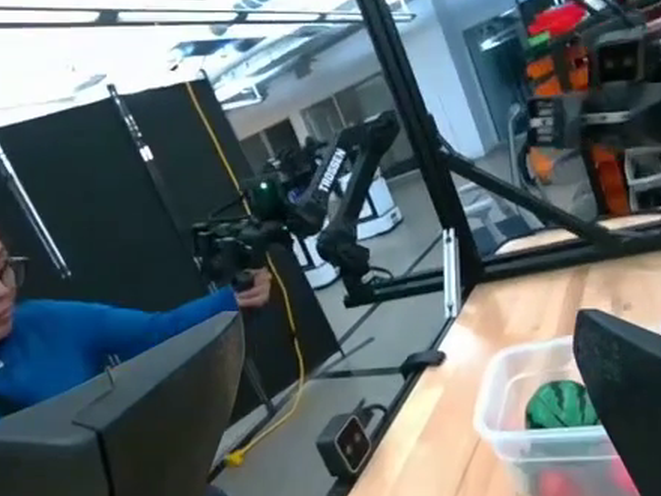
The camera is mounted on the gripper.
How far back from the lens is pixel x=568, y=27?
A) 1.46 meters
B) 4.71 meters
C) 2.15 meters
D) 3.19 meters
C
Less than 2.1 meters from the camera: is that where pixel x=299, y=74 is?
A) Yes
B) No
B
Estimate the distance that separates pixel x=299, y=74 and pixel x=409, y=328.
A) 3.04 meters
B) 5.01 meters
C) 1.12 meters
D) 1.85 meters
A
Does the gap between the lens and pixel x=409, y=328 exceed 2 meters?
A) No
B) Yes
B
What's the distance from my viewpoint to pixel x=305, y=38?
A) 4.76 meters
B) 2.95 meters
A
